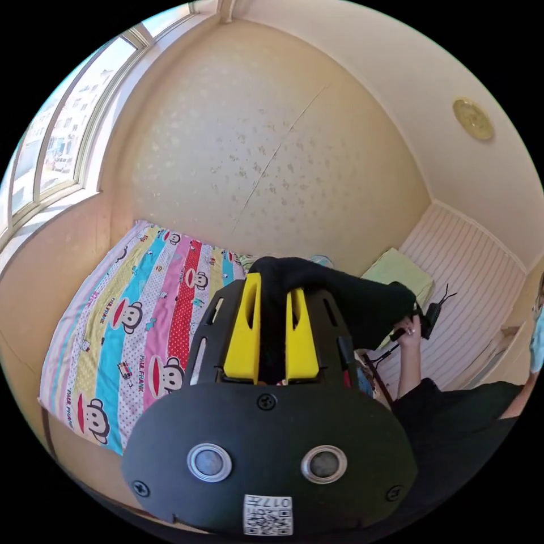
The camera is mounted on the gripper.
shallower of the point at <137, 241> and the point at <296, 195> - The point at <137, 241>.
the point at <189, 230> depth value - 1.50 metres.
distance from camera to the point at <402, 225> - 2.10 metres.
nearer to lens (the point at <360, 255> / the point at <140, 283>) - The point at <140, 283>.
